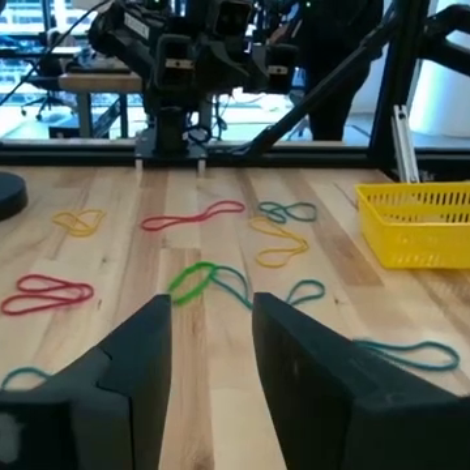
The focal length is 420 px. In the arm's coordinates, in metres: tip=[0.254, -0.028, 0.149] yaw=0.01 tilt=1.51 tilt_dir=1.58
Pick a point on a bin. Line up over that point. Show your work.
Bin: at (449, 226)
Going straight down, the gripper lands: below the image
Gap right in the image: about 0.248 m
Gap up in the image: about 0.277 m
Image right, in the arm's axes = (cos(yaw), sin(yaw)) = (cos(0.01), sin(0.01)) = (1.000, 0.010)
Image up, in the arm's axes = (-sin(yaw), cos(yaw)) = (-0.010, 1.000)
Move = gap right * image right + gap up * image up = 0.248 * (1.000, 0.010) + 0.277 * (-0.010, 1.000) = (0.245, 0.279) m
New position = tip + move = (0.254, -0.028) + (0.245, 0.279) = (0.499, 0.251) m
Distance to move = sqrt(0.245^2 + 0.279^2) = 0.371 m
Already lined up (within 0.02 m)? 0.371 >= 0.02, so no
